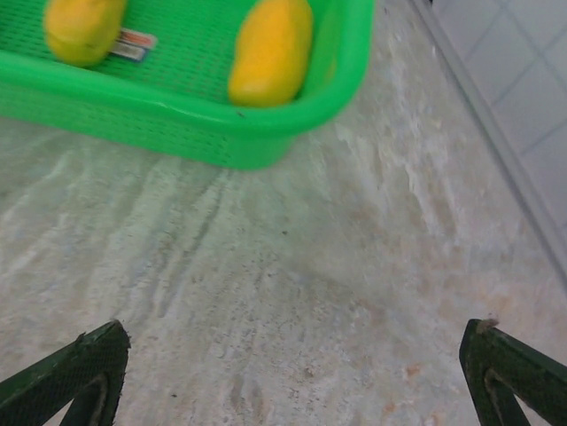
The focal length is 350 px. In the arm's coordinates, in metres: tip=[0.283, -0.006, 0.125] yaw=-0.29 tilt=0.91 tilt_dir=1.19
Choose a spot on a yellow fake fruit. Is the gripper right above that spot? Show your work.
Yellow fake fruit: at (275, 39)
Spot straight below the gripper: (271, 361)
Offset right in the picture ≈ -0.004 m
Offset up in the picture ≈ 0.205 m
Picture right, in the arm's axes = (cos(yaw), sin(yaw)) = (cos(-0.29), sin(-0.29)) = (0.958, -0.286)
Picture up, in the arm's axes = (-sin(yaw), cos(yaw)) = (0.286, 0.958)
Move = offset right × picture right + offset up × picture up = -0.004 × (0.958, -0.286) + 0.205 × (0.286, 0.958) = (0.055, 0.198) m
Target = tip + move = (0.283, -0.006) + (0.055, 0.198) = (0.338, 0.192) m
Length of the move = √(0.055² + 0.198²) = 0.205 m
Lined up (within 0.02 m)? 0.205 ≥ 0.02, so no
